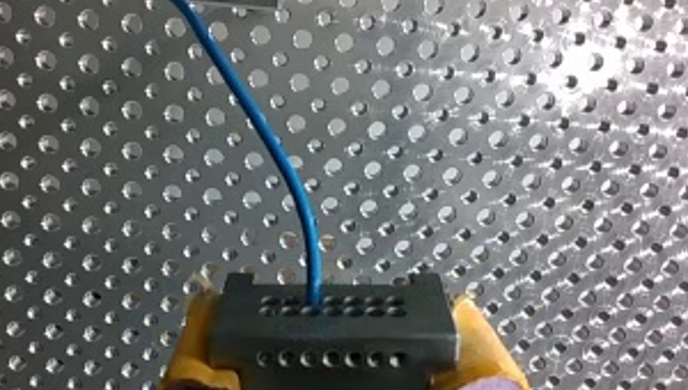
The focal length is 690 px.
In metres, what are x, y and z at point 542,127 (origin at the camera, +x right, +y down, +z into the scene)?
(0.098, -0.033, 0.347)

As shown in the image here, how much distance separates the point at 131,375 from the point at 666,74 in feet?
1.03

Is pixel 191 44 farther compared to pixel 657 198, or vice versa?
pixel 657 198

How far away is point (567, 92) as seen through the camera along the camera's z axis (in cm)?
34.3

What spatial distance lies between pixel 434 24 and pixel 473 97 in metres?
0.04

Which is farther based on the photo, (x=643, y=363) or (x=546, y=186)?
(x=643, y=363)

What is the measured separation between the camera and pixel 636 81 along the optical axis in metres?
0.34

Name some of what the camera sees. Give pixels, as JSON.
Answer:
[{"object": "grey connector", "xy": [333, 320]}, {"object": "blue cable", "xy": [276, 145]}]

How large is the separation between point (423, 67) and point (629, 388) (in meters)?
0.21

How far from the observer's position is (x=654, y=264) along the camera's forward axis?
368 millimetres

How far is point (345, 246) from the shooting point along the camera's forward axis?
356 millimetres

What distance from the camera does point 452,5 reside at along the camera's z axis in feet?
1.08

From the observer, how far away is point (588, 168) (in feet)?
1.16

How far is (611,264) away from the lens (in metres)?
0.37

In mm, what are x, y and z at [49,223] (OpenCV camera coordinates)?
(-150, 15, 346)

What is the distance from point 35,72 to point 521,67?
0.23 meters

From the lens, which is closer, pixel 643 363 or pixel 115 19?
pixel 115 19

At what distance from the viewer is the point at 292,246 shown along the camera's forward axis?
35.5 cm
